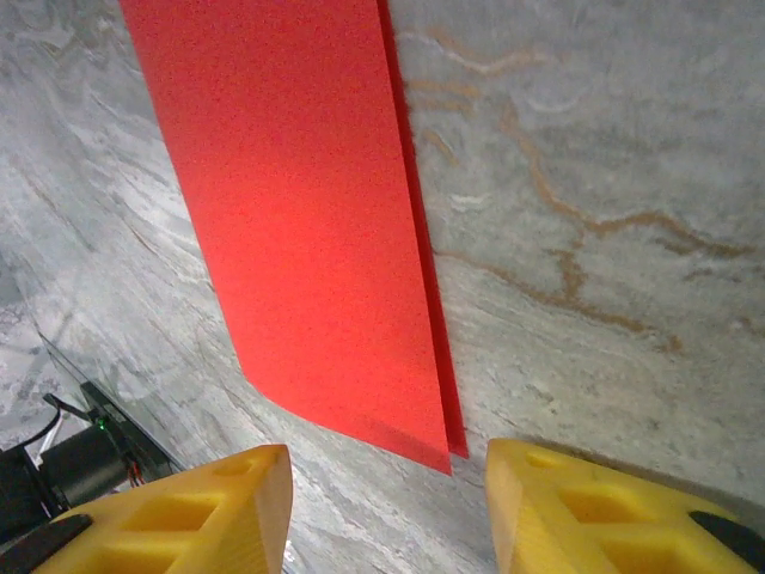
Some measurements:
**need the TCP aimed at the red paper seen at (311, 227), camera frame up or down?
A. down B. up**
B

**How far does the hand have to reach forward to get level with the red paper seen at (311, 227)?
A. 5.8 centimetres B. 3.9 centimetres**
B

**The red paper seen at (311, 227) right of the gripper?
A. Yes B. No**
B

